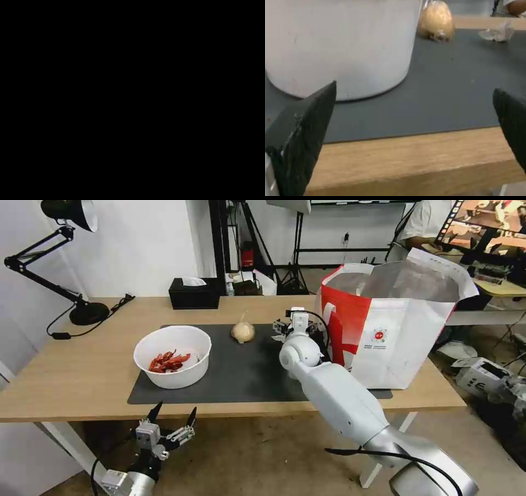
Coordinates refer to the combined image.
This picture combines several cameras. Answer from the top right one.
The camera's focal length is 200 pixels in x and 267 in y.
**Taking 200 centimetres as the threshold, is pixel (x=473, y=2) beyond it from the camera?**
yes

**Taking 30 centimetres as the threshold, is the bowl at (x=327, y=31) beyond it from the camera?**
no

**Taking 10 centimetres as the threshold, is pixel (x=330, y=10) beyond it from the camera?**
yes

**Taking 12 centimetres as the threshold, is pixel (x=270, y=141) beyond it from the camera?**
no

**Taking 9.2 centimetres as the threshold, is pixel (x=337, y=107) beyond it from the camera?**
yes

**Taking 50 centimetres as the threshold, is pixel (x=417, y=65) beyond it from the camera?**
no

